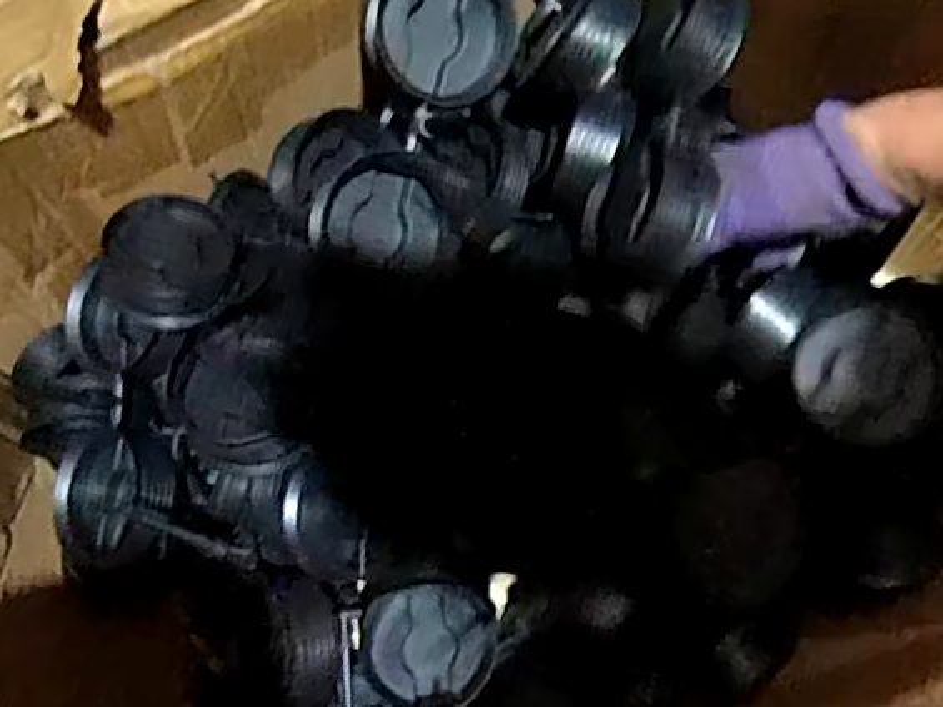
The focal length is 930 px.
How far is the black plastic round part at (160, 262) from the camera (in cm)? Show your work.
Edge pixels: (99, 258), (236, 258)
Actual size ≈ 7.7 cm
Size in pixels = 236 - 99 = 137 px
Depth = focal length * actual size / size in pixels = 930 * 7.7 / 137 = 52.3 cm
